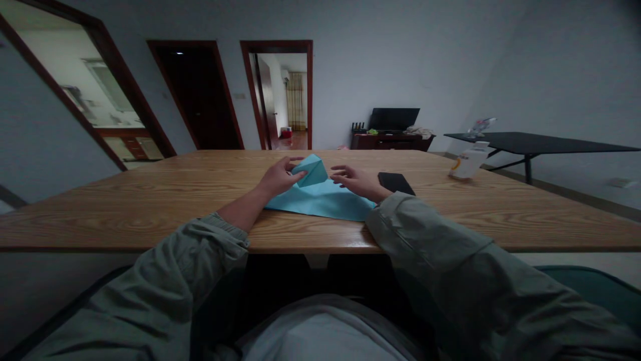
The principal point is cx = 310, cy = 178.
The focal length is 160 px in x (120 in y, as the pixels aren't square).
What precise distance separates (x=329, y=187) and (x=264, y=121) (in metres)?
2.457

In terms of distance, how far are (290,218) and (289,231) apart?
0.143ft

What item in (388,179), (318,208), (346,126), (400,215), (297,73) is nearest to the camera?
(400,215)

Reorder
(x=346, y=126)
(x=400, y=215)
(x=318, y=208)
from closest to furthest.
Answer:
(x=400, y=215) → (x=318, y=208) → (x=346, y=126)

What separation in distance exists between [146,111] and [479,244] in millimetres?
2790

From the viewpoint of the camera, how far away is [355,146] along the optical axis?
2.412 metres

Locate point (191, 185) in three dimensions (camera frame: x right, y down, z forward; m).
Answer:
(-0.363, 0.027, 0.477)

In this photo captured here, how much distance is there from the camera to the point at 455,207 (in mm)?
365

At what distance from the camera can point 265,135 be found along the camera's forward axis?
2.573 m

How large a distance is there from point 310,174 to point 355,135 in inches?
88.71

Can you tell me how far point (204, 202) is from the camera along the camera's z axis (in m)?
0.388

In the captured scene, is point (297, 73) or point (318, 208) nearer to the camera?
point (318, 208)

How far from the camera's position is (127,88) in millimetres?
1581

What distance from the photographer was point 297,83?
451.3 centimetres

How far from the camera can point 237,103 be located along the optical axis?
88.08 inches

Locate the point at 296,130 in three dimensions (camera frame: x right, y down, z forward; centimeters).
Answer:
(-46.8, -216.2, 533.9)

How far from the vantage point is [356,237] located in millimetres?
284

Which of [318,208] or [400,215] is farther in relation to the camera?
[318,208]

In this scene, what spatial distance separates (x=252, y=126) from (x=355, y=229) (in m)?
2.636

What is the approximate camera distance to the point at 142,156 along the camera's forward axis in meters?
2.359

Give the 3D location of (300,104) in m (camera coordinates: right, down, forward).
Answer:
(-0.299, -3.133, 4.983)

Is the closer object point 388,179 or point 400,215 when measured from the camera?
point 400,215

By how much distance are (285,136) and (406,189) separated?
3.827 m
